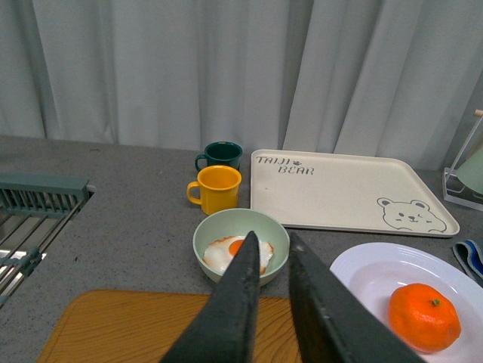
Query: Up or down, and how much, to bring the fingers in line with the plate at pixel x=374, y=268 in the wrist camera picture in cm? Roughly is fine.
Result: 25 centimeters down
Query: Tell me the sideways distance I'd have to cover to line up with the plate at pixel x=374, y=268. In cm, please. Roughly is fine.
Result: 18 centimeters to the right
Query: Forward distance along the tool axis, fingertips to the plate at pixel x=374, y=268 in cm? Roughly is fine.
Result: Approx. 24 centimeters
